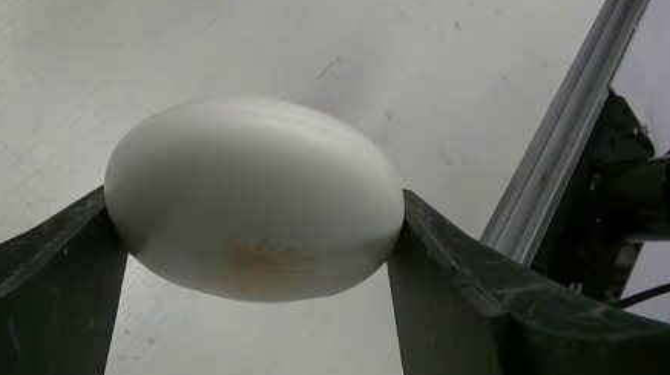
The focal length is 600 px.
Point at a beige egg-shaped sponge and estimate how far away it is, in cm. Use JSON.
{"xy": [252, 198], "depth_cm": 9.5}
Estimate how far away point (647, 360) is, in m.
0.04
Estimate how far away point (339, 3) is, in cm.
35.9
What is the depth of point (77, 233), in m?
0.11
